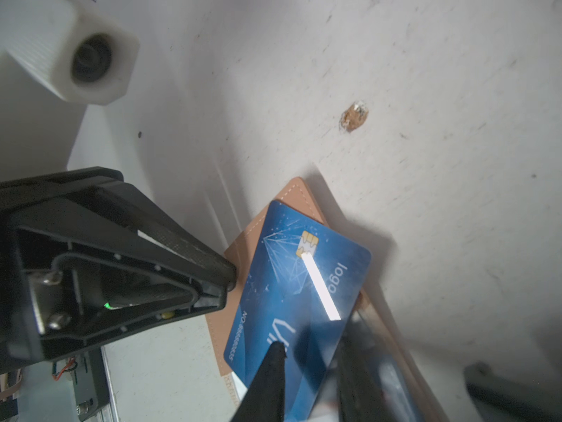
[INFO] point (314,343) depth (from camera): 3.8 inches.
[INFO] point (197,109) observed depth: 6.3 inches.
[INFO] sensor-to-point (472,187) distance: 2.9 inches.
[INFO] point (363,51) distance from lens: 3.8 inches.
